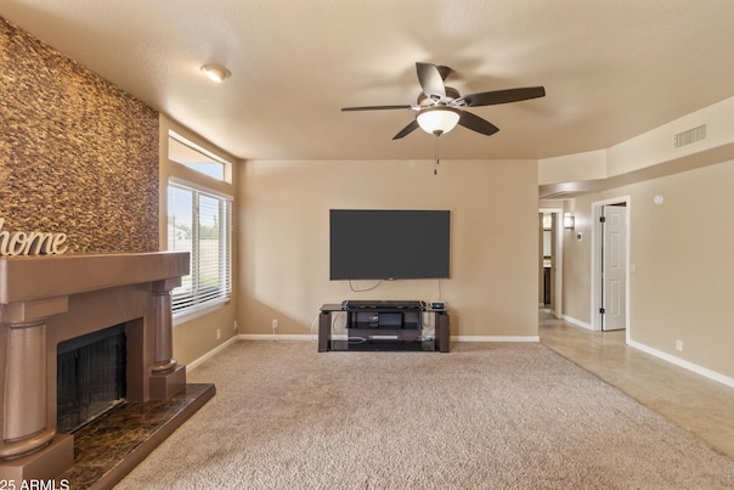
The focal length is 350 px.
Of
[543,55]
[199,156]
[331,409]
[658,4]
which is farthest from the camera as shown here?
[199,156]

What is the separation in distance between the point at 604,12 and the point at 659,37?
1.62 ft

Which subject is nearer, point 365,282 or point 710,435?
point 710,435

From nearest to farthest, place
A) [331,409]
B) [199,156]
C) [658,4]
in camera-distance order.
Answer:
[658,4], [331,409], [199,156]

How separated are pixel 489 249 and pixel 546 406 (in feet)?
7.99

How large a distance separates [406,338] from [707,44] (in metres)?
3.76

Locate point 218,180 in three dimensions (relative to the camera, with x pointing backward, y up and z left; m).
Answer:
(-4.38, 0.80, 1.85)

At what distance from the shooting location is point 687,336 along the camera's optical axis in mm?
3804

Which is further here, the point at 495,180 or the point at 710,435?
the point at 495,180

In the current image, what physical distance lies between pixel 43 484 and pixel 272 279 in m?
3.30

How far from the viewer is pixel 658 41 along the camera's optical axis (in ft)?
6.78

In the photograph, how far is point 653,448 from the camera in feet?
7.43

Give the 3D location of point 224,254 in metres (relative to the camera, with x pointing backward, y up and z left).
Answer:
(-4.68, -0.13, 1.90)

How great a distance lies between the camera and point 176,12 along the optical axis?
73.1 inches

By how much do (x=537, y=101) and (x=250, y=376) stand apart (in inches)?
146

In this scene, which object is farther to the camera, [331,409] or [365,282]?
[365,282]

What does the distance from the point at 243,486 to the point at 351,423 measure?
0.89 m

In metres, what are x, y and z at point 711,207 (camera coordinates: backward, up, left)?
(-3.55, 0.38, -3.53)

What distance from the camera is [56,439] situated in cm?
192

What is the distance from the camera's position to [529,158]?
4.83 metres

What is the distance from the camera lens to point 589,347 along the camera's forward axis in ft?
15.1

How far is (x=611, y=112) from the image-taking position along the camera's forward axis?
3182 millimetres

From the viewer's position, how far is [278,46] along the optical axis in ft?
7.08
